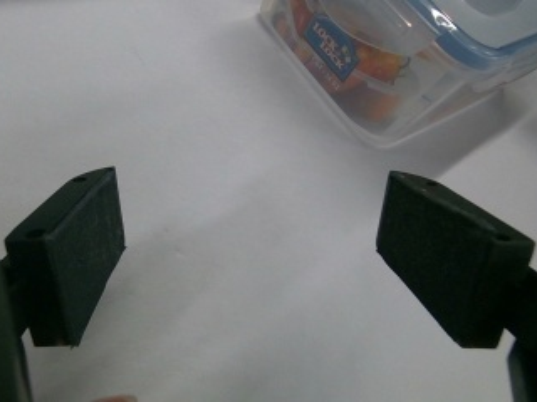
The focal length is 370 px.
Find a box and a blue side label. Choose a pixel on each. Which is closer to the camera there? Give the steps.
Box: pixel (403, 59), depth: about 15.3 cm
Blue side label: pixel (331, 42), depth: about 17.9 cm
Compare the depths: 15.3 < 17.9
Answer: box
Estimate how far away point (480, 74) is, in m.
0.140
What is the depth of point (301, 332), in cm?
13.0
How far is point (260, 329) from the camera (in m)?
0.126
